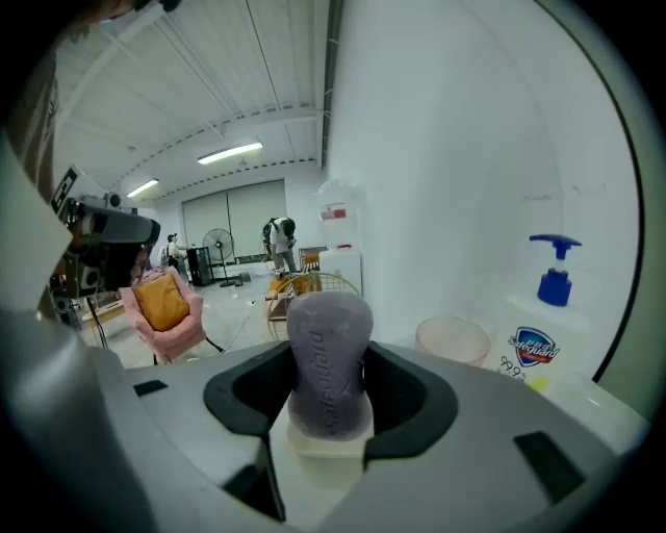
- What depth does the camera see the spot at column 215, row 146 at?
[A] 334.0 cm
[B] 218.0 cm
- [B] 218.0 cm
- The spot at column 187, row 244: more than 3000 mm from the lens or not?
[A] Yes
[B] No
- [A] Yes
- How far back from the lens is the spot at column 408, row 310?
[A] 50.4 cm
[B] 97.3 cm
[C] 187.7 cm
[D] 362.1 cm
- [A] 50.4 cm
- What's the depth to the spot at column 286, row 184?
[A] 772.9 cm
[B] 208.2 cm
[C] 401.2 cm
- [C] 401.2 cm
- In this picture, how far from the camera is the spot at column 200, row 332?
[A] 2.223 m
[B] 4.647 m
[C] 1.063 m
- [C] 1.063 m
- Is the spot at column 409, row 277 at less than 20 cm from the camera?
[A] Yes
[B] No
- [B] No
